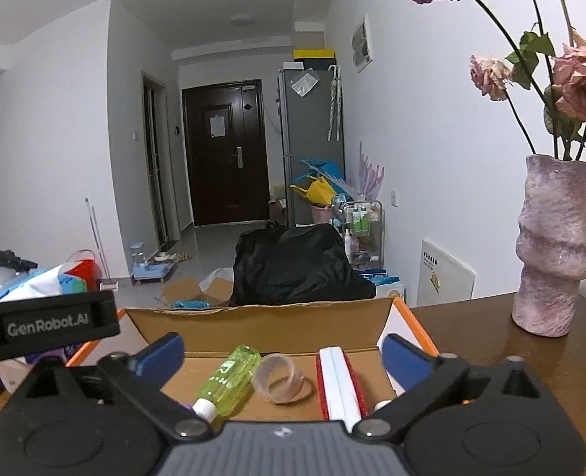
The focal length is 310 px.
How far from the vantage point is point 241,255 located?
4.396ft

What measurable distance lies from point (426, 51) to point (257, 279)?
1.234 m

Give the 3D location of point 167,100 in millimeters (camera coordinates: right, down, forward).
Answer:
(-1646, -1873, 3648)

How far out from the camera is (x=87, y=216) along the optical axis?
2.283m

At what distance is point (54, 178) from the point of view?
84.81 inches

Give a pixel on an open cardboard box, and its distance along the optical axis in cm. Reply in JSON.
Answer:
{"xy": [262, 320], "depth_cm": 34.2}

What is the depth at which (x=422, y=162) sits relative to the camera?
1301mm

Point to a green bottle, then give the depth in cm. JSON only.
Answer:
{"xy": [230, 378], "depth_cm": 27.9}

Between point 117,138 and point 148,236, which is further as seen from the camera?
point 148,236

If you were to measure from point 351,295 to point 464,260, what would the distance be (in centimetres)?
46.5

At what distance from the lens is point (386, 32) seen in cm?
139.8

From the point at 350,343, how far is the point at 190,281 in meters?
1.737

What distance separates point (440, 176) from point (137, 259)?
8.162ft

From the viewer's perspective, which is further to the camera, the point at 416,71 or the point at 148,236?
the point at 148,236

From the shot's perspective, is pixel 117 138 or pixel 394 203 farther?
pixel 117 138

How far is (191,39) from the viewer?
344.1cm

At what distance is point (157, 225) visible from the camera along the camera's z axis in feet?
11.019

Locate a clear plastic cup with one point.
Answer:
[280, 378]

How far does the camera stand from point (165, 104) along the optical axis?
11.688 ft

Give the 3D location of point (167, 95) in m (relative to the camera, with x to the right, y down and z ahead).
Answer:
(-1.649, -1.935, 3.638)
